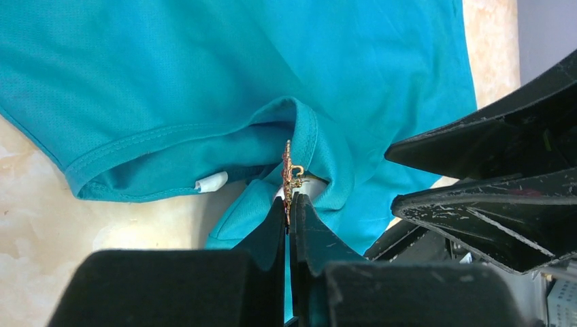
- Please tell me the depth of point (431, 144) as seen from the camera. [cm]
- ~18.1 centimetres.
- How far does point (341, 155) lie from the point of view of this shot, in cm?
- ~18.5 centimetres.
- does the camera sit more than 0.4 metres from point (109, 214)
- Nope.
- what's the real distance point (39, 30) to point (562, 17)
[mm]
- ~784 millimetres.
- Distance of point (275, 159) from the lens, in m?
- ~0.220 metres.
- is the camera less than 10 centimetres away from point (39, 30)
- Nope.
